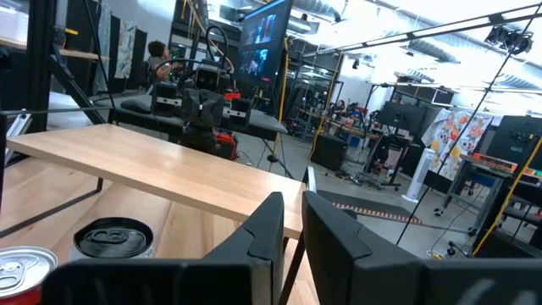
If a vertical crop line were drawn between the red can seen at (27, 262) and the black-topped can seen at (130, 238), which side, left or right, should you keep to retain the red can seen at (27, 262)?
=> Left.
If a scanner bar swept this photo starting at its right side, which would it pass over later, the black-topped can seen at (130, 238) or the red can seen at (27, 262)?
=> The red can.
